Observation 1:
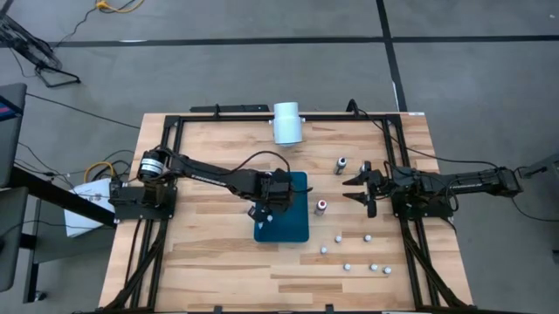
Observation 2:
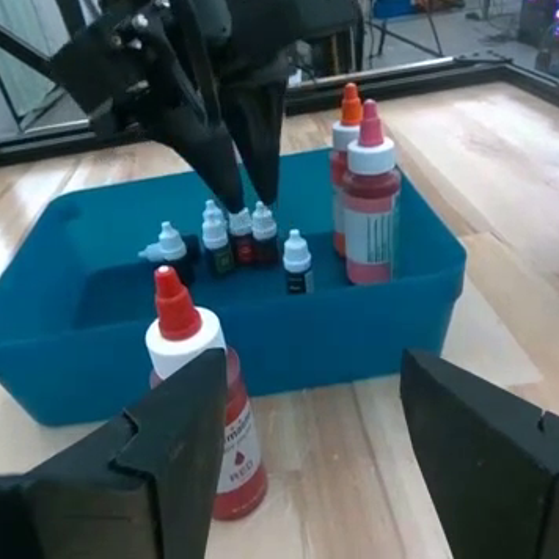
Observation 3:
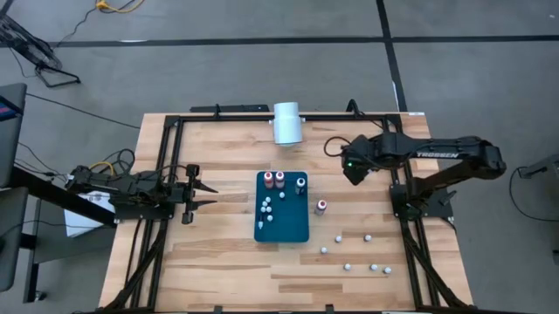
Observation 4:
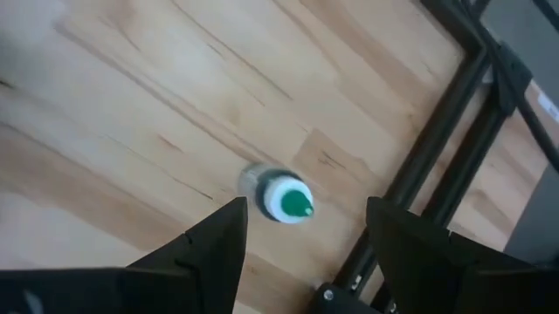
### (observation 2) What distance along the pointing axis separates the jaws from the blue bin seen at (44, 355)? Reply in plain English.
Close to 12.2 centimeters.

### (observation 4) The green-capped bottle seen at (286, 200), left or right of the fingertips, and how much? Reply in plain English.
About 0.6 centimeters to the left.

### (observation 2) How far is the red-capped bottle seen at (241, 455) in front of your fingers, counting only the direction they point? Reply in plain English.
About 7.1 centimeters along the axis.

